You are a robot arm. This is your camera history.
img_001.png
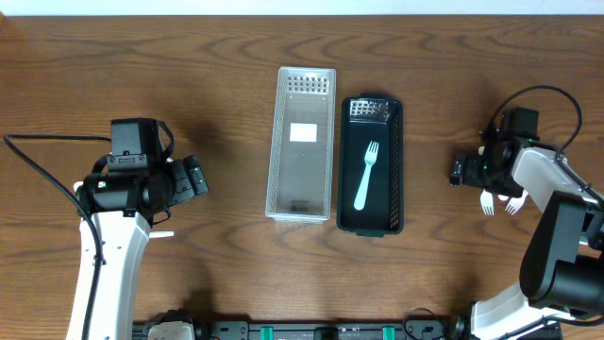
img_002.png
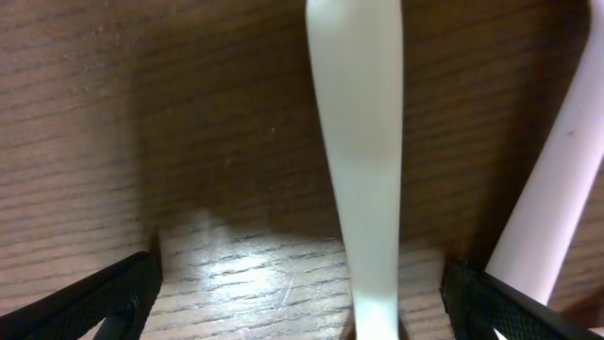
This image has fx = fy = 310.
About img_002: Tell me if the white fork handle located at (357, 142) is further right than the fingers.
yes
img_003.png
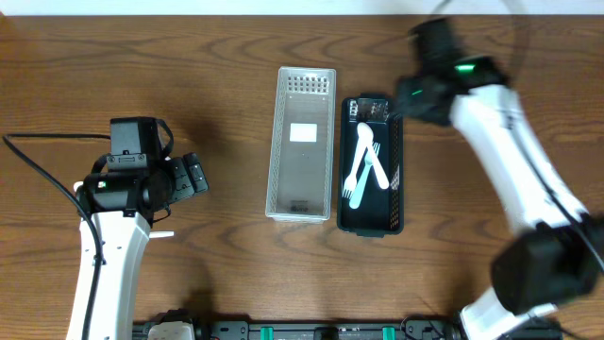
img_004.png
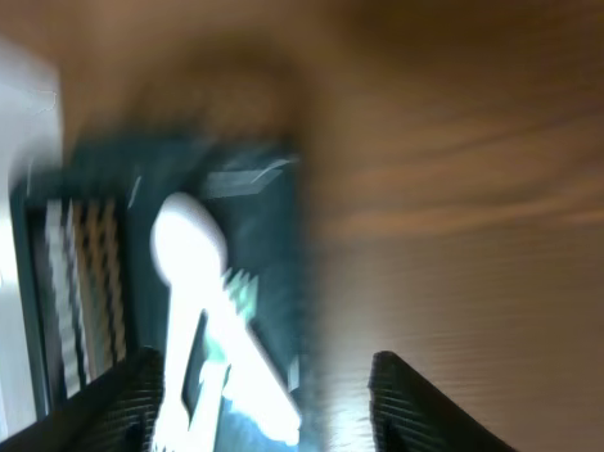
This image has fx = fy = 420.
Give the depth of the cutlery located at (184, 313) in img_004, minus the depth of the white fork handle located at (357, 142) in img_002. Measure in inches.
6.9 inches
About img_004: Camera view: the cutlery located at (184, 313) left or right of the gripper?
left
